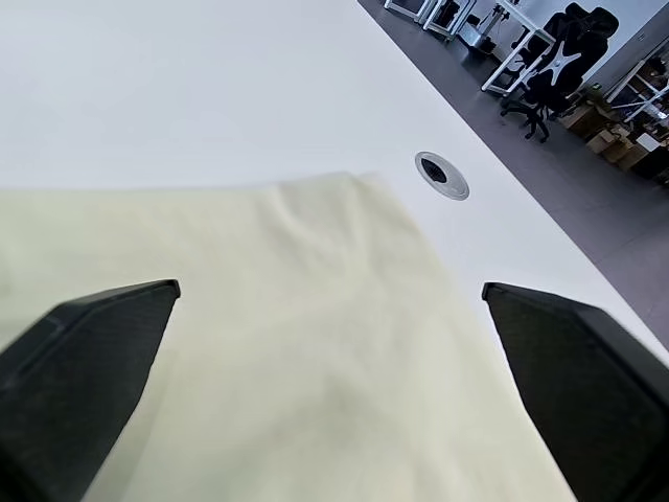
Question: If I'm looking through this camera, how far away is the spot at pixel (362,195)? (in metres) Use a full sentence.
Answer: The z-distance from the camera to the spot at pixel (362,195) is 0.215 metres.

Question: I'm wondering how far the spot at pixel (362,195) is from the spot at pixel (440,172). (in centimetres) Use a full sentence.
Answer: The estimated distance from the spot at pixel (362,195) to the spot at pixel (440,172) is 11.5 centimetres.

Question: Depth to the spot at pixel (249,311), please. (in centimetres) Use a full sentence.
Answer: The camera sees the spot at pixel (249,311) at a depth of 13.2 centimetres.

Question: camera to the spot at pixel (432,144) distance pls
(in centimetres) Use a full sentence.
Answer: The camera is separated from the spot at pixel (432,144) by 31.5 centimetres.

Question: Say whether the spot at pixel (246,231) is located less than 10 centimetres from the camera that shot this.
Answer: nope

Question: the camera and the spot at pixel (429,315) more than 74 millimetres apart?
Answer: yep

